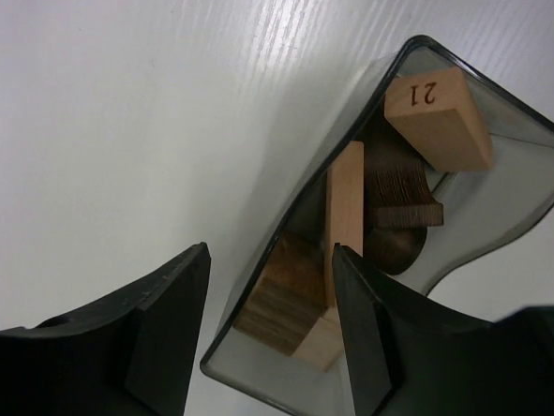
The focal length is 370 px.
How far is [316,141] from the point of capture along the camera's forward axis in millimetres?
189

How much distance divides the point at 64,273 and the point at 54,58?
0.12m

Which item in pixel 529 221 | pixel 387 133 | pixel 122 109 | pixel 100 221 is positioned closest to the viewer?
pixel 529 221

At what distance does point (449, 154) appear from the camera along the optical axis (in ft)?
0.49

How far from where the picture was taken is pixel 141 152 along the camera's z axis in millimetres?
195

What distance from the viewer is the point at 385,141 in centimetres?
16.3

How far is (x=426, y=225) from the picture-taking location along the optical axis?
15.4 centimetres

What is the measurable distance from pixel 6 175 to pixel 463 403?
0.776ft

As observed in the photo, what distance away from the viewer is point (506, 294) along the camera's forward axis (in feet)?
0.70

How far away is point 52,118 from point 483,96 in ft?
0.66

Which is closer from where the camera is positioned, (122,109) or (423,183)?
(423,183)

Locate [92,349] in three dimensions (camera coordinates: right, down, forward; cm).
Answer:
(-3.2, 2.4, 6.3)

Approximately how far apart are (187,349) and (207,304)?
0.10 meters

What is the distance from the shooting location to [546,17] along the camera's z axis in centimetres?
16.6

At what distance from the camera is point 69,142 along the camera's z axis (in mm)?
195

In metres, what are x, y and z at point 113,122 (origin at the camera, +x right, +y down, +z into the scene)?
(-0.084, -0.044, 0.191)

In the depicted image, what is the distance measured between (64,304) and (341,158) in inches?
7.57

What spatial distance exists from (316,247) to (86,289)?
0.14 meters

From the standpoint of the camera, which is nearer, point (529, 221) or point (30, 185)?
point (529, 221)

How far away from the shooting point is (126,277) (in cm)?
22.0

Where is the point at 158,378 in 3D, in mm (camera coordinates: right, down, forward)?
(-30, 44, 95)

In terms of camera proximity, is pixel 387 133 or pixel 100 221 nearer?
pixel 387 133

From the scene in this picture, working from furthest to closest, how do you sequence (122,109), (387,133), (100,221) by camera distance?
(100,221)
(122,109)
(387,133)
